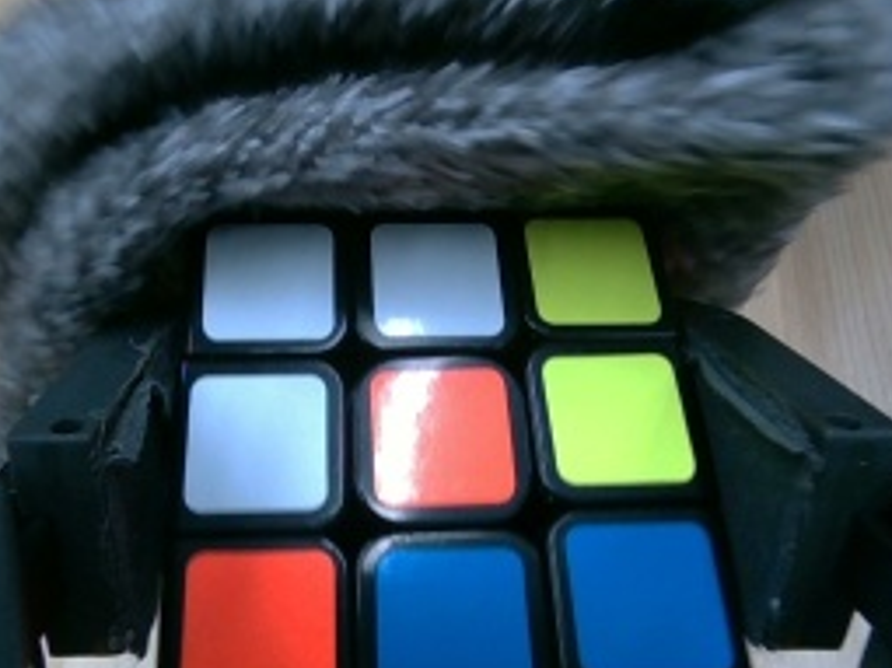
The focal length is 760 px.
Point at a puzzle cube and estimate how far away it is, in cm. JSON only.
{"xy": [442, 477], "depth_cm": 8.3}
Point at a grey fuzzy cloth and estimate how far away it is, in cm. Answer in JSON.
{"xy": [400, 110], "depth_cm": 9.7}
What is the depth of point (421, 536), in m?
0.08
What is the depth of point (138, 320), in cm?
9.6
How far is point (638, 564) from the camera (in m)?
0.08
